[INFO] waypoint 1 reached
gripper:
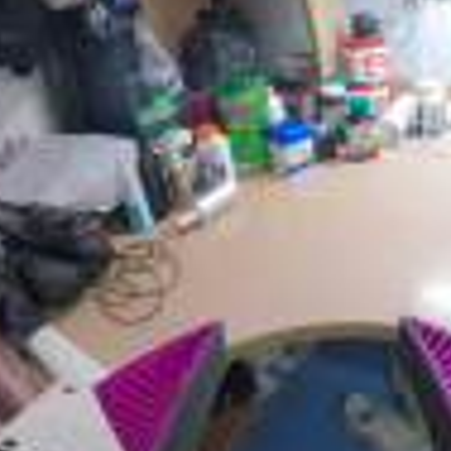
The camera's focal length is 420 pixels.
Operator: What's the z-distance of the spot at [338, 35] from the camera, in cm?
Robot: 84.1 cm
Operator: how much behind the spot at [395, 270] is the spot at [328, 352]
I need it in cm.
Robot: 83.3 cm
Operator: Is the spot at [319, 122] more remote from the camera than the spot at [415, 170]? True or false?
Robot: true
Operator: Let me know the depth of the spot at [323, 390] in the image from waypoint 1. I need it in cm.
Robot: 118.0 cm
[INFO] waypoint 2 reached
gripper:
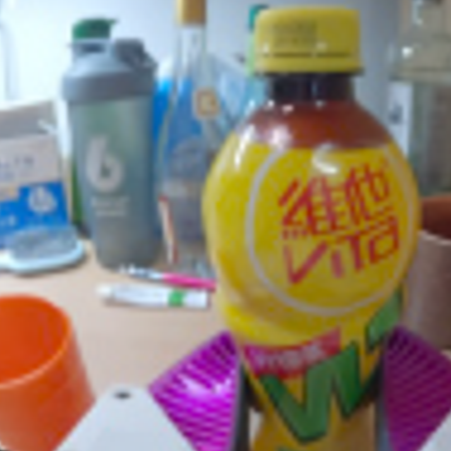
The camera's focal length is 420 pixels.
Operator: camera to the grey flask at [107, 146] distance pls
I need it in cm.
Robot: 36.3 cm
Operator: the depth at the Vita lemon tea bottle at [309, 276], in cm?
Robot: 9.0 cm
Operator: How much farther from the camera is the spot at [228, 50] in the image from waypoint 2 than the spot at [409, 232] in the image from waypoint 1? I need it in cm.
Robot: 8.1 cm
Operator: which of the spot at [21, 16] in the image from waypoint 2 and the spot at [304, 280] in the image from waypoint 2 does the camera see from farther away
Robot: the spot at [21, 16] in the image from waypoint 2
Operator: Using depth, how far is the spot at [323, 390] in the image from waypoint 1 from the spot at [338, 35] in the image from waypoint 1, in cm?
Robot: 99.2 cm
